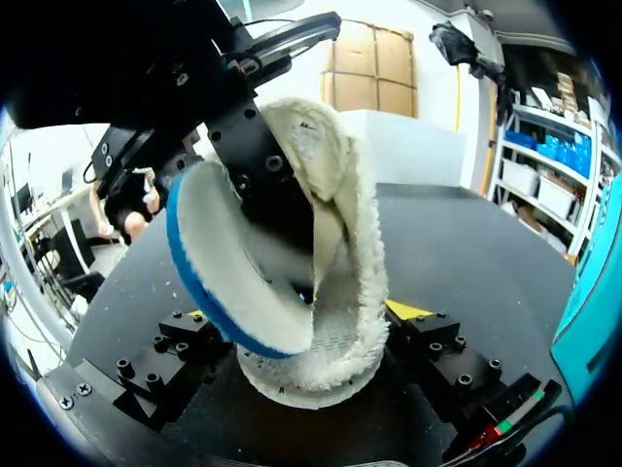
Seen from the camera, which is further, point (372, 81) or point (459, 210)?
point (372, 81)

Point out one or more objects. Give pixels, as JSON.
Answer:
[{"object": "insole", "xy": [224, 282]}]

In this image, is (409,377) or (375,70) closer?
(409,377)

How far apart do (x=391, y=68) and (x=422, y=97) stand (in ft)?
1.450

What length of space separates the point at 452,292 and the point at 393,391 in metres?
0.099

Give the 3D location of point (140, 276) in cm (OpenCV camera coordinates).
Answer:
(-15.9, 4.3, 13.9)

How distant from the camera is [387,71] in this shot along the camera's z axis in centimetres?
116.2

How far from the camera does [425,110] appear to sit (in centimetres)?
143.0

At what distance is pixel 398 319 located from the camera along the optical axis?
0.273 feet

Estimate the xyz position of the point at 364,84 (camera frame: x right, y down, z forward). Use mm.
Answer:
(394, -1077, 1198)

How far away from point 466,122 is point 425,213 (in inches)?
82.73

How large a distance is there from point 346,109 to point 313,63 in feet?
1.539

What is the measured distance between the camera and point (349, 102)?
125.4cm

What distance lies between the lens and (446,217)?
0.259 meters

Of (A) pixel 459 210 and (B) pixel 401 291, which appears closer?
(B) pixel 401 291

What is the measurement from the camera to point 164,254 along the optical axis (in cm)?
17.2

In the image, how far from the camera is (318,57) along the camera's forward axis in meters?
1.150

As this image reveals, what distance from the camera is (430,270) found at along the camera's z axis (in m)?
0.158
